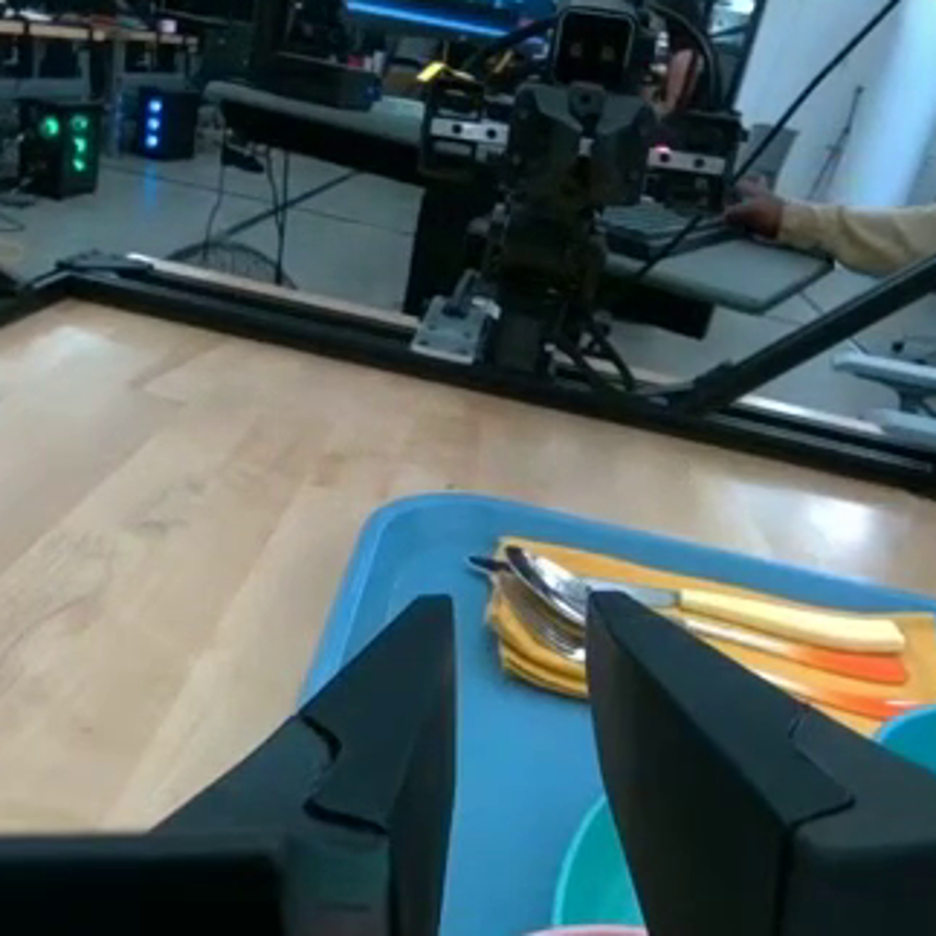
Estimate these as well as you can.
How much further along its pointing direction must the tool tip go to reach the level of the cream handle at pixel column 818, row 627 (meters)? 0.310 m.
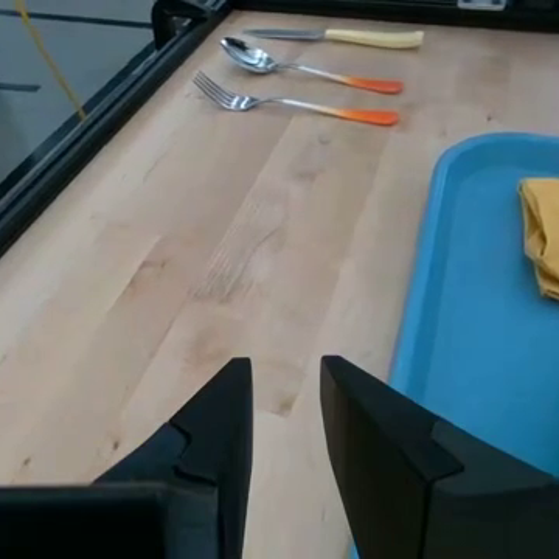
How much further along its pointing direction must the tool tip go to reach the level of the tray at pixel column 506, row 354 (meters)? 0.175 m.
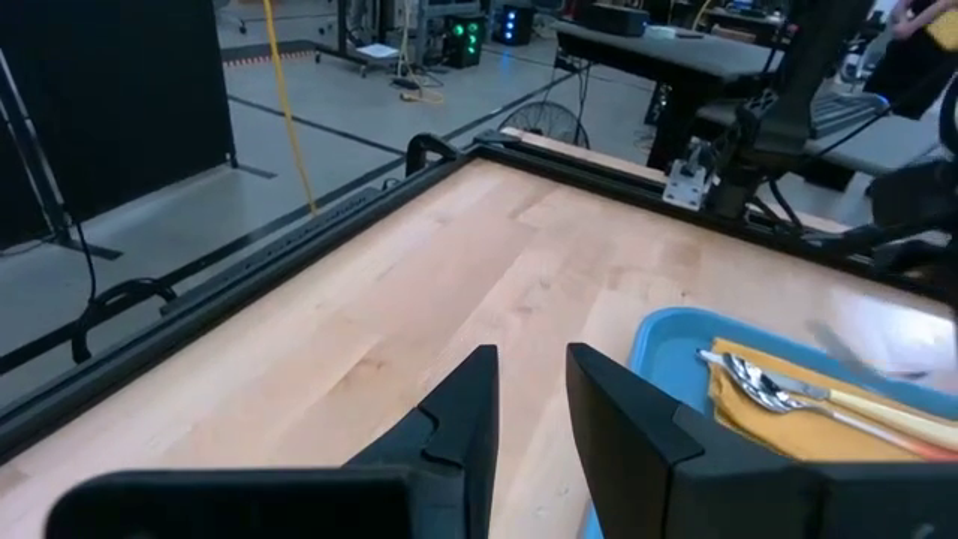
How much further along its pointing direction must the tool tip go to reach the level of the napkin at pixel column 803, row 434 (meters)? 0.203 m.
